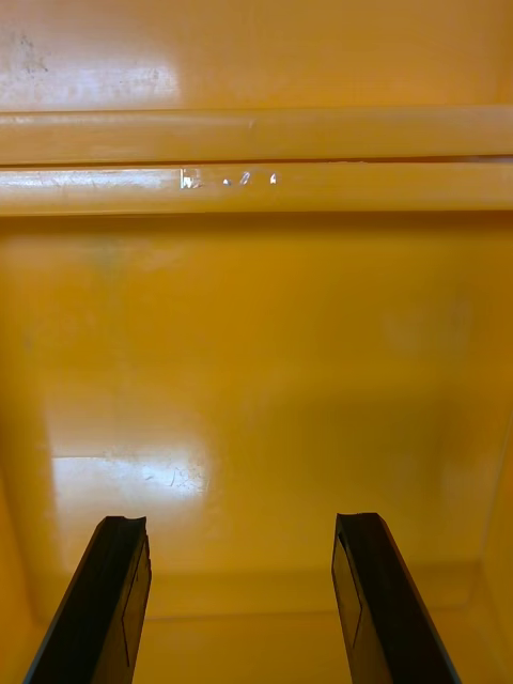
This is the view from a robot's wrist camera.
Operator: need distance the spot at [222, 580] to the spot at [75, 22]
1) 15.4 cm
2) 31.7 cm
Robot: 2)
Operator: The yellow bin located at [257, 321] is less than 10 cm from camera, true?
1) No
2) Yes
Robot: 1)
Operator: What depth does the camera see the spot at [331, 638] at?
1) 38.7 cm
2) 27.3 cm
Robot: 2)
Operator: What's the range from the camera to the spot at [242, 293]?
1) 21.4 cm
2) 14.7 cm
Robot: 1)
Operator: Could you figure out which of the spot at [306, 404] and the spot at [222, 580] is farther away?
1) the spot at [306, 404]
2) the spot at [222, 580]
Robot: 2)
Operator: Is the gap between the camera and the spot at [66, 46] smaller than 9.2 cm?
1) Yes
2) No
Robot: 2)
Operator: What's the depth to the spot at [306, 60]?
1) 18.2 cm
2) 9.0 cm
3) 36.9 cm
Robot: 1)
